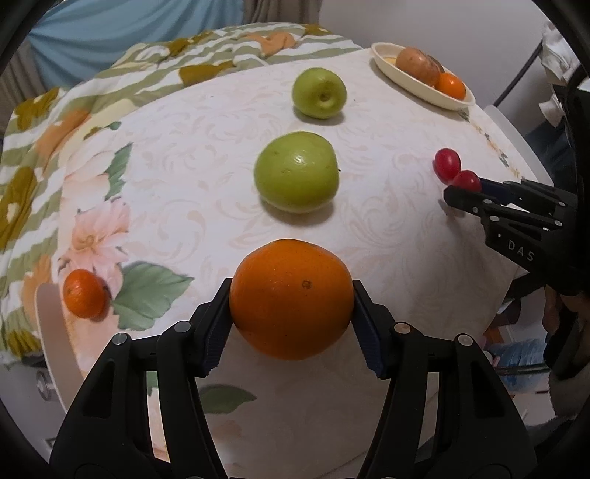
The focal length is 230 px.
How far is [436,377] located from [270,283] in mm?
142

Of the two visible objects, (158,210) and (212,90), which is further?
(212,90)

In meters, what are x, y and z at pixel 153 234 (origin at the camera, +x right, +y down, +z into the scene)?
(-0.104, 0.006, 0.145)

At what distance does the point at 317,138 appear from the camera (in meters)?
0.134

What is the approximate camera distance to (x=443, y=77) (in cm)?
24.1

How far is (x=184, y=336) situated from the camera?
67 millimetres

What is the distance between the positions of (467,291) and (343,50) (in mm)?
935

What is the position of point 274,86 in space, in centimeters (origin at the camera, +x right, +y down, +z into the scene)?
(-2.3, -16.7, 23.6)

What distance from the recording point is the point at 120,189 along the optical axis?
159 millimetres

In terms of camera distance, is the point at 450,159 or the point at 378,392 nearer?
the point at 378,392

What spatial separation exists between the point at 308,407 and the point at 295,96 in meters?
0.246

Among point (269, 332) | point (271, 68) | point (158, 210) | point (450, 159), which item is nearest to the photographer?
point (269, 332)

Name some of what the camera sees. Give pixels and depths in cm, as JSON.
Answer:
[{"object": "orange", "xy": [291, 298], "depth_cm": 8.1}]

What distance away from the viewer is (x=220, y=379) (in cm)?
10.9

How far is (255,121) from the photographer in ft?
0.666

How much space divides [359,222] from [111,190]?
0.218 metres

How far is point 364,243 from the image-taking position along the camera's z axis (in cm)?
15.6

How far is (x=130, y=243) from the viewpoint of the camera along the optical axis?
0.140m
